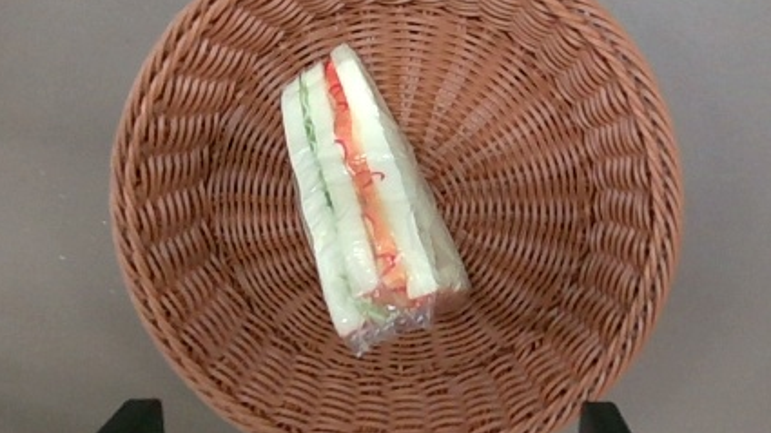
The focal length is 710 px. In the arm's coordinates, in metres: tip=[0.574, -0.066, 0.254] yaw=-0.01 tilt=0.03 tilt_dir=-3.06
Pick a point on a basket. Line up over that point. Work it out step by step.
Basket: at (606, 285)
Going straight down, the gripper lands at: (408, 259)
Offset right in the image ~ 0.101 m
Offset up in the image ~ -0.039 m
Image right, in the arm's axes = (cos(yaw), sin(yaw)) = (cos(-0.01), sin(-0.01)) = (1.000, -0.010)
Image up, in the arm's axes = (-sin(yaw), cos(yaw)) = (0.010, 1.000)
Move = offset right * image right + offset up * image up = 0.101 * (1.000, -0.010) + (-0.039) * (0.010, 1.000) = (0.101, -0.040) m
New position = tip + move = (0.574, -0.066) + (0.101, -0.040) = (0.675, -0.106) m
Length of the move = sqrt(0.101**2 + (-0.040)**2) = 0.109 m
Lined up already (within 0.02 m)? 0.109 >= 0.02, so no
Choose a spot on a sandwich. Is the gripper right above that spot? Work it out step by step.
Sandwich: at (369, 207)
Going straight down, the gripper lands at: (408, 259)
Offset right in the image ~ -0.018 m
Offset up in the image ~ 0.018 m
Image right, in the arm's axes = (cos(yaw), sin(yaw)) = (cos(-0.01), sin(-0.01)) = (1.000, -0.010)
Image up, in the arm's axes = (-sin(yaw), cos(yaw)) = (0.010, 1.000)
Move = offset right * image right + offset up * image up = -0.018 * (1.000, -0.010) + 0.018 * (0.010, 1.000) = (-0.018, 0.018) m
New position = tip + move = (0.574, -0.066) + (-0.018, 0.018) = (0.556, -0.048) m
Length of the move = sqrt((-0.018)**2 + 0.018**2) = 0.025 m
Lined up (within 0.02 m)? 0.025 >= 0.02, so no
